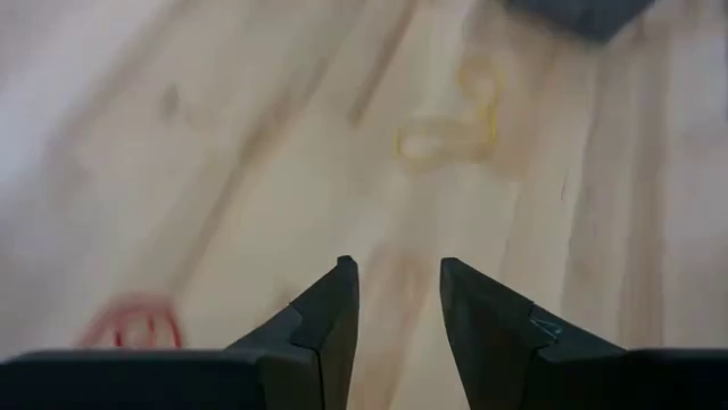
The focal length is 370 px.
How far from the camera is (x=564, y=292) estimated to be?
0.256m

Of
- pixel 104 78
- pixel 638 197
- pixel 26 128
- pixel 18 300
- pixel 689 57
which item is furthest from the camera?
pixel 689 57

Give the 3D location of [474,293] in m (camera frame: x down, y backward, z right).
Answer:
(0.019, -0.081, 0.024)

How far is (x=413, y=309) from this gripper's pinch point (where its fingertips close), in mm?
134

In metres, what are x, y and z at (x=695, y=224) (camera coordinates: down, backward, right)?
(0.013, -0.296, 0.267)

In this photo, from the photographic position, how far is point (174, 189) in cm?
23.5

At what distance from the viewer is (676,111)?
13.42 inches

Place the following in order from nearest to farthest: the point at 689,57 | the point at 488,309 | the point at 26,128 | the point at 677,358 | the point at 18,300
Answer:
the point at 677,358, the point at 488,309, the point at 18,300, the point at 26,128, the point at 689,57

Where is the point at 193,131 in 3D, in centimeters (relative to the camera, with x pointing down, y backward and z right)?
(-5.3, -25.2, -11.9)

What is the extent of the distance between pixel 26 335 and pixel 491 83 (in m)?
0.357

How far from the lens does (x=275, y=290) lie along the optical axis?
224 millimetres

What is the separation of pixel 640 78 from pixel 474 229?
0.248 meters

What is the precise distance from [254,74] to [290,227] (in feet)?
0.406

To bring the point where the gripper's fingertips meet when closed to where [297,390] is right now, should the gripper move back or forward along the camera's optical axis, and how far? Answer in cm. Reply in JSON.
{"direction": "back", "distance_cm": 6.2}

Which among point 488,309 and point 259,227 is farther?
point 259,227

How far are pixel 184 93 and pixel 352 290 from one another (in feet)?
0.781

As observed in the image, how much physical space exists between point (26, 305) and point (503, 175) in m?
0.311

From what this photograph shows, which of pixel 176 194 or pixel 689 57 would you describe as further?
pixel 689 57

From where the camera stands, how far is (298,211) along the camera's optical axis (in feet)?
0.802

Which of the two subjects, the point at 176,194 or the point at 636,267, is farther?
the point at 636,267

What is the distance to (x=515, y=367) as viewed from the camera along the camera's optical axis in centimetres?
6.3

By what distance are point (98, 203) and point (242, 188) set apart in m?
0.086

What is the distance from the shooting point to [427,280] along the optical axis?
9.53 inches

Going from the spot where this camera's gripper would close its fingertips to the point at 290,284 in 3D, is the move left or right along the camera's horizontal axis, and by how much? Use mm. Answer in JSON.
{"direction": "left", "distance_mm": 57}

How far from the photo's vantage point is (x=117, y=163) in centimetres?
23.5

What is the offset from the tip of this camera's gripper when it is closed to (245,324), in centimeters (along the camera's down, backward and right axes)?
(4.8, -10.5, -8.1)

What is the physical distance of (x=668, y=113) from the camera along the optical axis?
338 millimetres
